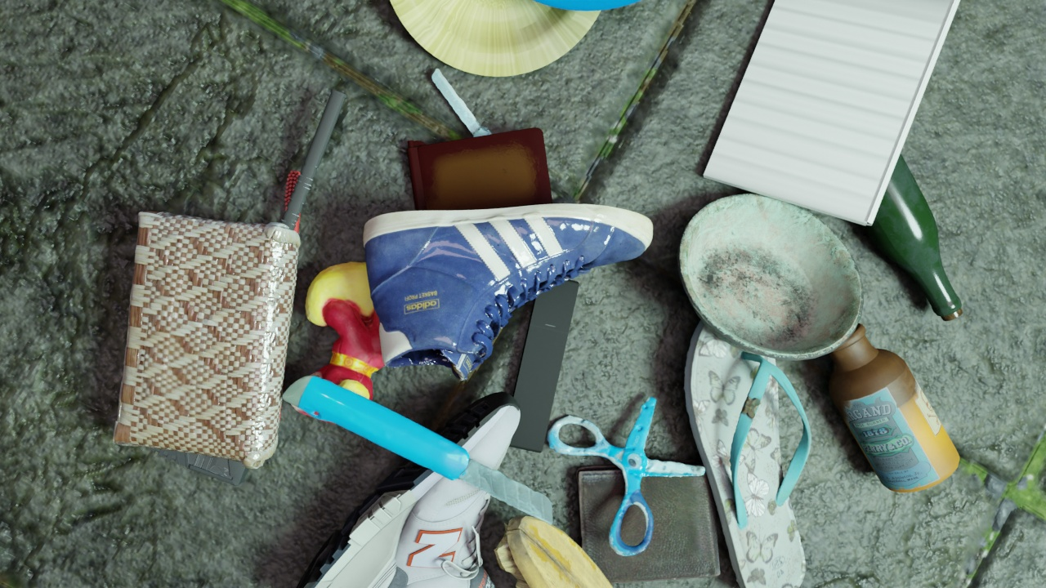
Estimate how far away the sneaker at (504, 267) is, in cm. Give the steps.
Opposite edges: (364, 250), (653, 236)
Actual size across the line of sight ≈ 22.3 cm
Apparent size = √((653 - 364)² + (250 - 236)²) = 289 px
Focal length ≈ 750 px
Depth = focal length · actual size / apparent size = 750 · 22.3 / 289 = 57.9 cm
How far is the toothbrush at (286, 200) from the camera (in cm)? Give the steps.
Opposite edges: (296, 170), (296, 412)
Actual size across the line of sight ≈ 19.9 cm
Apparent size = 412 - 170 = 242 px
Depth = focal length · actual size / apparent size = 750 · 19.9 / 242 = 61.7 cm
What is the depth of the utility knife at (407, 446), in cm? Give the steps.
Opposite edges: (290, 385), (552, 507)
Actual size across the line of sight ≈ 21.0 cm
Apparent size = √((552 - 290)² + (507 - 385)²) = 289 px
Depth = focal length · actual size / apparent size = 750 · 21.0 / 289 = 54.5 cm
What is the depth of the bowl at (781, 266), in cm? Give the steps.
Opposite edges: (681, 276), (860, 276)
Actual size across the line of sight ≈ 15.0 cm
Apparent size = 860 - 681 = 179 px
Depth = focal length · actual size / apparent size = 750 · 15.0 / 179 = 62.8 cm
